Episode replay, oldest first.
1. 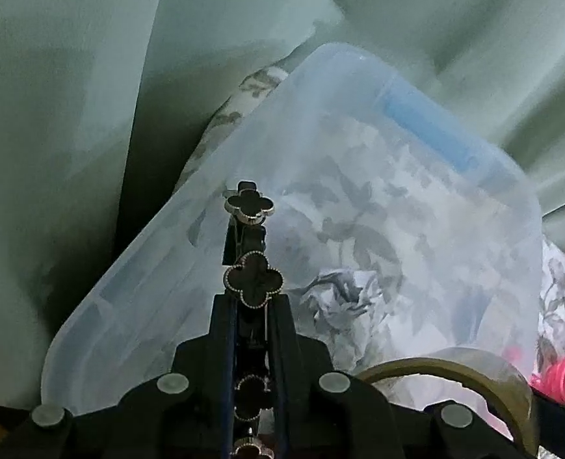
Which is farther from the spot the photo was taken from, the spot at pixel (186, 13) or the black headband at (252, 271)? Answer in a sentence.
The spot at pixel (186, 13) is further away.
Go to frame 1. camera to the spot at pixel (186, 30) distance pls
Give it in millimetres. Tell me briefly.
Approximately 328 millimetres.
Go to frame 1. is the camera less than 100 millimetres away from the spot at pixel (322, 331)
no
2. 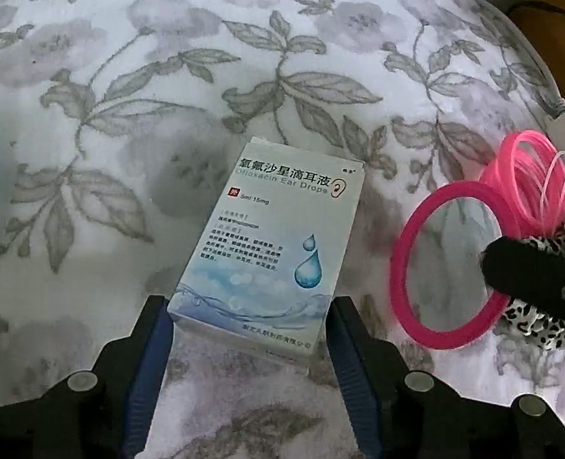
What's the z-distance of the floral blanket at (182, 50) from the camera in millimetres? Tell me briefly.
About 215 millimetres from the camera.
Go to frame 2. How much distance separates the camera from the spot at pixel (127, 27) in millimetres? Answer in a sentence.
That's 215 millimetres.
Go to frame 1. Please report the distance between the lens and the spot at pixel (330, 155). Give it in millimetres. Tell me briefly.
Close to 436 millimetres.
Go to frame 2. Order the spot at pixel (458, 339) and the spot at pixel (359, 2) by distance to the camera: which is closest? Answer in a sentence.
The spot at pixel (458, 339) is closer to the camera.
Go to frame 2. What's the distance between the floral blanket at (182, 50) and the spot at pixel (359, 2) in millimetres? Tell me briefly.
Approximately 149 millimetres.
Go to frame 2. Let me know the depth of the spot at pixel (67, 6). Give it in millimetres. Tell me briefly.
Maybe 215 millimetres.
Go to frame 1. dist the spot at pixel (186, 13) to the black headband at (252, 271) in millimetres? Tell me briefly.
Approximately 293 millimetres.
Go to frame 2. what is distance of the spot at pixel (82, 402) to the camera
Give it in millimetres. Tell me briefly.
Approximately 69 millimetres.
